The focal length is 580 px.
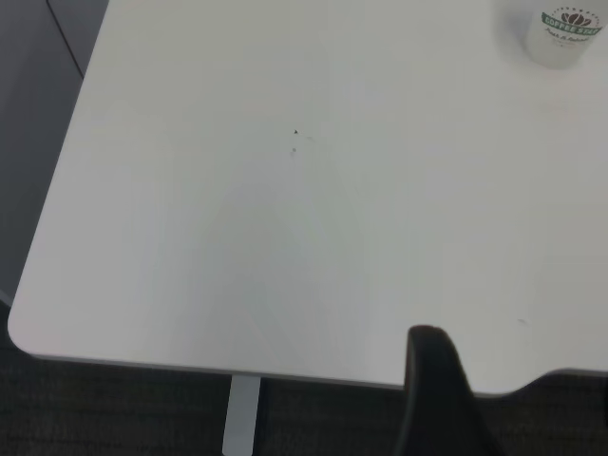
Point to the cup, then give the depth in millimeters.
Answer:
(566, 33), 558 millimeters

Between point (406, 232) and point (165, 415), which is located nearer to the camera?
point (406, 232)

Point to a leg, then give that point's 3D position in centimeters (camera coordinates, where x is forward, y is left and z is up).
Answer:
(241,414), at (122.5, 14.4, -37.7)

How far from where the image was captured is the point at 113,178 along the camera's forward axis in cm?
54.2

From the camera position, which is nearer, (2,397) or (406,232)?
(406,232)

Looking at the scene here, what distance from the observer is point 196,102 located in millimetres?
579

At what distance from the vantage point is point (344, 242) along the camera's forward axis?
0.514m

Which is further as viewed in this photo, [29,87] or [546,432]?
[546,432]

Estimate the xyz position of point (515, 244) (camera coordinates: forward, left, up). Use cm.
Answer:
(51.5, -18.0, -0.9)

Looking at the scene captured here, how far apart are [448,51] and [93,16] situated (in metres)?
0.756

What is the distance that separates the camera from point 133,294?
49.4 centimetres

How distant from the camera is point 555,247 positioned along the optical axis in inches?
20.21

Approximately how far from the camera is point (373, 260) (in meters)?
0.508

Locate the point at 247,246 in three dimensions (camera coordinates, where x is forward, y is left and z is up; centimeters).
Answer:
(51.3, 5.6, -1.0)

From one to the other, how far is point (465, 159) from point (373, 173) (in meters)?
0.089

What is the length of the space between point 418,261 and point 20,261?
0.798 metres

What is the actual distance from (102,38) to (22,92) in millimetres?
434

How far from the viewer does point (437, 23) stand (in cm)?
62.3

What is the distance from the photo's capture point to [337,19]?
62.5 cm
